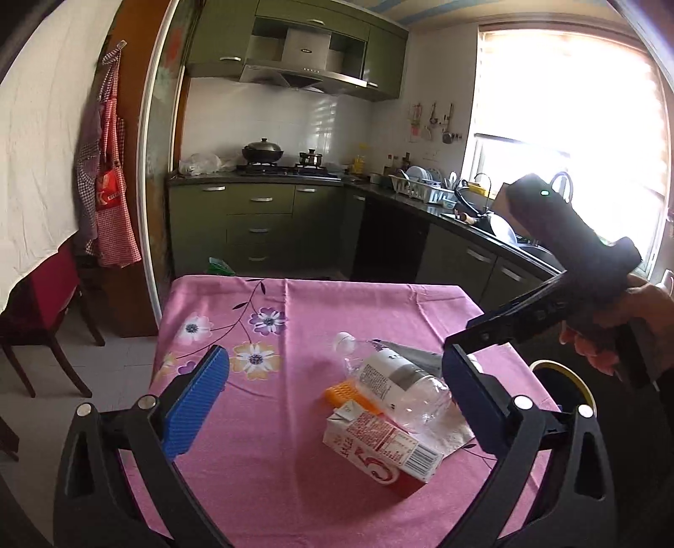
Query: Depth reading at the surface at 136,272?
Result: 0.98 m
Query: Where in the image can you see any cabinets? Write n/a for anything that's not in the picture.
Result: 236,227
